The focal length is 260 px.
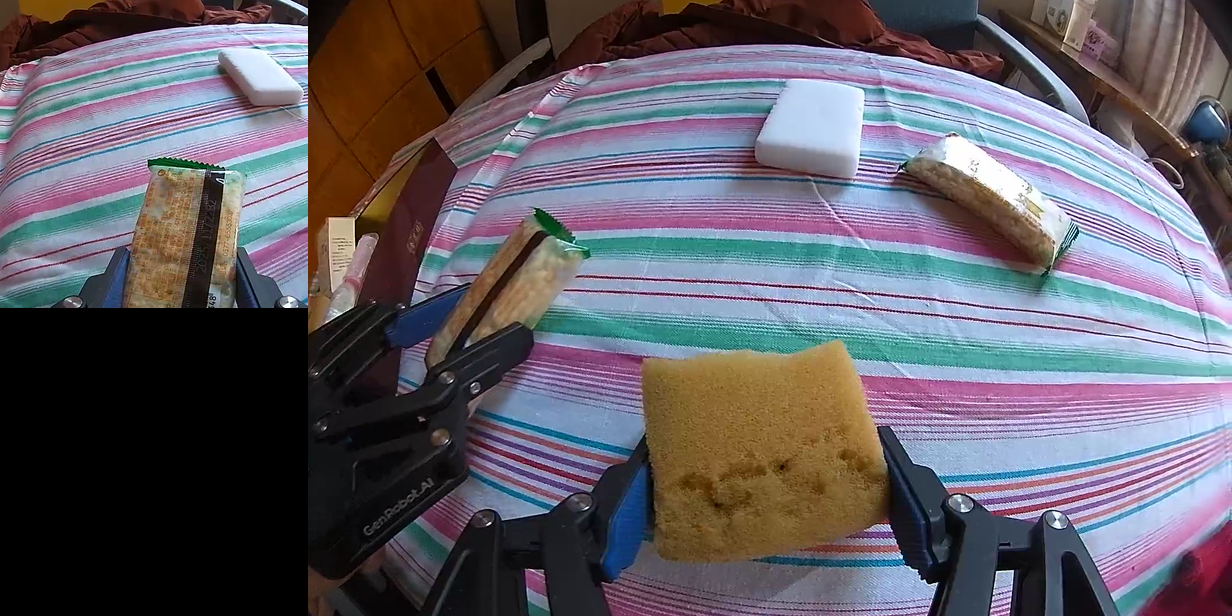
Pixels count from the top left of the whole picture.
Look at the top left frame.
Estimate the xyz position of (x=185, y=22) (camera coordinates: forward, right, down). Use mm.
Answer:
(416, 50, -238)

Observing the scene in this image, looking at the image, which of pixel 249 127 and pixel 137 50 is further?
pixel 137 50

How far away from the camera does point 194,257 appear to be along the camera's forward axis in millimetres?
98

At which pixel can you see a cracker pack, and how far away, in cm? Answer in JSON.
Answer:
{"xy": [186, 265], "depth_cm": 9.7}

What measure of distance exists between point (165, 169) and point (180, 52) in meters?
0.225

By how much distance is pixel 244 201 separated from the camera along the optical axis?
15.2 cm

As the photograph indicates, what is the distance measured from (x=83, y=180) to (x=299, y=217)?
147 mm

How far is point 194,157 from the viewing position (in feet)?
0.599

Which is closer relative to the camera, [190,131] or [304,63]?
[190,131]

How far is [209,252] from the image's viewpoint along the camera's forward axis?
0.098m

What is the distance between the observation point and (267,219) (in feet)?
0.463

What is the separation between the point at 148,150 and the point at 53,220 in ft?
0.276

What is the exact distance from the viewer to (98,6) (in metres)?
0.460

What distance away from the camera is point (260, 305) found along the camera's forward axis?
0.219 feet

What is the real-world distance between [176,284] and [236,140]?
13.0 centimetres

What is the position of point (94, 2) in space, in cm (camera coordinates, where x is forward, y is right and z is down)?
(73.3, -20.8, -50.9)

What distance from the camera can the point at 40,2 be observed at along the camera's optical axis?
2.242 ft

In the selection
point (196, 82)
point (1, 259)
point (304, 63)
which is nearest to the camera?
point (1, 259)
